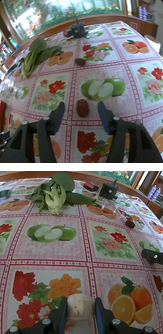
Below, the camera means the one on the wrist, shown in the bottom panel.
Q: How far back from the lens is the bok choy seen at (x=55, y=195)? A rough figure will do.
A: 0.21 m
Q: Check whether the distance from the camera to the black cylindrical holder seen at (x=109, y=191) exceeds 0.2 m. True or false?
A: true
Q: The point at (x=47, y=260) and the pale whitish round fruit seen at (x=80, y=307): which is further from the camera?
A: the point at (x=47, y=260)
Q: From where this photo was taken, how far away is the point at (x=109, y=180)? A rough figure will do.
A: 0.99 m
